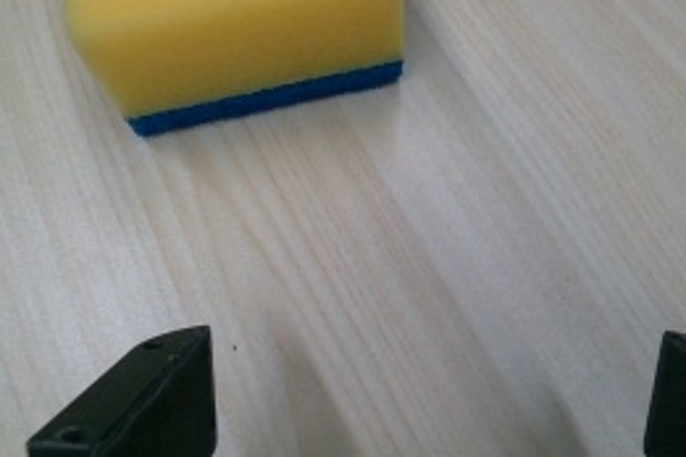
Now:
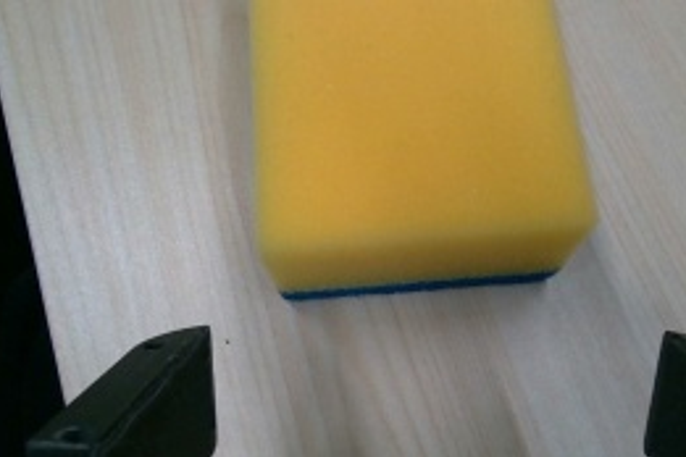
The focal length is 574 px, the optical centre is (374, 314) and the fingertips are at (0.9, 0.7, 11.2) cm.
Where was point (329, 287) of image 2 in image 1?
[173, 106]
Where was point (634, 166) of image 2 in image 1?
out of view
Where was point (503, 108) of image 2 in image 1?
out of view
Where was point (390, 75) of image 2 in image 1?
out of view
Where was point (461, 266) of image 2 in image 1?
[295, 57]
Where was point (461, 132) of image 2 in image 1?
out of view
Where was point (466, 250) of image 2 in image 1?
[288, 26]
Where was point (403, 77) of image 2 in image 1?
out of view
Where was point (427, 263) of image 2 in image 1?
[256, 52]
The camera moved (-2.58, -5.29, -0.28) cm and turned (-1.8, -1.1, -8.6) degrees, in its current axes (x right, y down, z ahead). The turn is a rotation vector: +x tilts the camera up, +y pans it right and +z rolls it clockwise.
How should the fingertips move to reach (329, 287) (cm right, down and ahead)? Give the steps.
In image 1: (173, 106)
Lens distortion: small
Without the rotation = (173, 106) rotated by (1.8, 1.1, 8.6) degrees = (218, 59)
Parallax in y = 59 − 287 = -228 px
Pixels from centre = 59 − 314 = -255 px
Depth = (focal length × move down − pixels from centre × move ahead) ÷ parallax = (574 × (-5.29) − (-255) × (-0.28)) ÷ (-228) = (-3036.46 − 71.4) ÷ (-228) = -3107.86 ÷ (-228) = 13.6 cm
Right of the camera = (x − centre x) × depth ÷ focal length = (329 − 374) × 13.6 ÷ 574 = -1.1 cm
Down from the camera = (y − centre y) × depth ÷ focal length = (287 − 314) × 13.6 ÷ 574 = -0.6 cm
Offset = (right, down, depth) − fingertips = (-1.1, -0.6, 13.6) − (0.9, 0.7, 11.2) = (-2.0, -1.3, 2.4) cm
If I closed now, would that point be between the fingertips? no
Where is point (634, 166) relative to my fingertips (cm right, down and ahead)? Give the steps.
In image 1: out of view, so can't triangulate
Depth by eye ≈ 15.4 cm
Right of the camera = (x − centre x) × depth ÷ focal length = (634 − 374) × 15.4 ÷ 574 = 7.0 cm
Down from the camera = (y − centre y) × depth ÷ focal length = (166 − 314) × 15.4 ÷ 574 = -4.0 cm
Offset = (right, down, depth) − fingertips = (7.0, -4.0, 15.4) − (0.9, 0.7, 11.2) = (6.1, -4.7, 4.2) cm
If I closed now, would that point be between the fingertips? no
